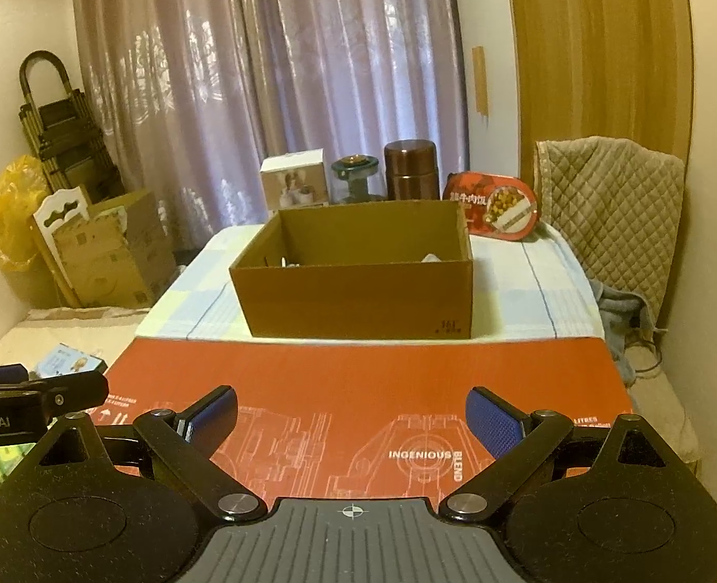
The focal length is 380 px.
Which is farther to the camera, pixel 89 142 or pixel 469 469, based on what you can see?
pixel 89 142

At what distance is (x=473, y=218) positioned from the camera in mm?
782

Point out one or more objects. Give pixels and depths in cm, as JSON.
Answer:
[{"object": "red oval tin", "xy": [502, 211], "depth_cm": 73.9}]

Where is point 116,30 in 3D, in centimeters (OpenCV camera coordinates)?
(-120.3, -132.0, 134.2)

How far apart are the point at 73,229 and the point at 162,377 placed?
1.065 metres

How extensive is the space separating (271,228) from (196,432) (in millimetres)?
597

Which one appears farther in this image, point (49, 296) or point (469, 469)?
point (49, 296)

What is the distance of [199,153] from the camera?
1703mm

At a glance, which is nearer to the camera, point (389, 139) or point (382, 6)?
point (382, 6)

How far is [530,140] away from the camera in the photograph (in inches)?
30.04

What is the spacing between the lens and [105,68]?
4.837 feet

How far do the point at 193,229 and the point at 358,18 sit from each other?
53.03 inches

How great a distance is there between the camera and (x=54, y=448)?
0.060 m

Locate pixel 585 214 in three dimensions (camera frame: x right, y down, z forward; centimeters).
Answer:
(51.2, -17.4, 76.1)

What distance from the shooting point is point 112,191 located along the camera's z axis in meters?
1.813

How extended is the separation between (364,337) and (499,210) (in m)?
0.403

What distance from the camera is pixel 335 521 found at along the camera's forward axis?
0.175 ft

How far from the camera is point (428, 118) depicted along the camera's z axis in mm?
1546
